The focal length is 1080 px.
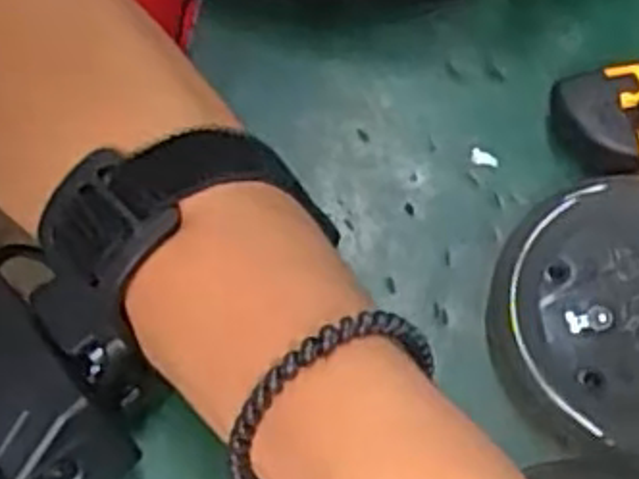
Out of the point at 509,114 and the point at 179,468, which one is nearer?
the point at 179,468

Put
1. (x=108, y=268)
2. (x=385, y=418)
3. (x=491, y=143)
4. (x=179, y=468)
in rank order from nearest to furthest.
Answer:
(x=385, y=418) → (x=108, y=268) → (x=179, y=468) → (x=491, y=143)

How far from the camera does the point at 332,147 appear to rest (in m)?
0.366

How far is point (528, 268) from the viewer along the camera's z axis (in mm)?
337

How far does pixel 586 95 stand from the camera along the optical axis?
0.358 metres

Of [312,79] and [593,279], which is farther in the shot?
[312,79]

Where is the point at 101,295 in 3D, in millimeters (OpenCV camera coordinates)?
(-56, 14, 277)

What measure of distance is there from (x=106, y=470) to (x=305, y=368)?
0.083 meters

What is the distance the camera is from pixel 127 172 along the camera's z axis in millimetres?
279

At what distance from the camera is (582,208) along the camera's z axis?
1.122 feet

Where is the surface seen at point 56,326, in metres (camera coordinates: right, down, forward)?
(-0.070, 0.023, 0.290)

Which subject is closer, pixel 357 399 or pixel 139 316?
pixel 357 399

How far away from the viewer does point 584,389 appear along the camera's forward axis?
1.042 ft

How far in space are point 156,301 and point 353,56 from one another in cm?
14.7

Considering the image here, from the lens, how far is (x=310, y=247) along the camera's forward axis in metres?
0.268

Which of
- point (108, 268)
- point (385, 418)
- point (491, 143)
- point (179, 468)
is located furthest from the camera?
point (491, 143)

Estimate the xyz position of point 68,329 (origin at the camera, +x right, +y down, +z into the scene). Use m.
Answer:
(-0.066, 0.024, 0.289)

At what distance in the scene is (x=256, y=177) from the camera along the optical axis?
28.7 centimetres

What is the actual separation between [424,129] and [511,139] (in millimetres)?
30

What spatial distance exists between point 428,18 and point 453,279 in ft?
0.331

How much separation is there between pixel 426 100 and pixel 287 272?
134 millimetres

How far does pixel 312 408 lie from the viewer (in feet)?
0.766

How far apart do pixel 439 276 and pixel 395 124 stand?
0.058 meters
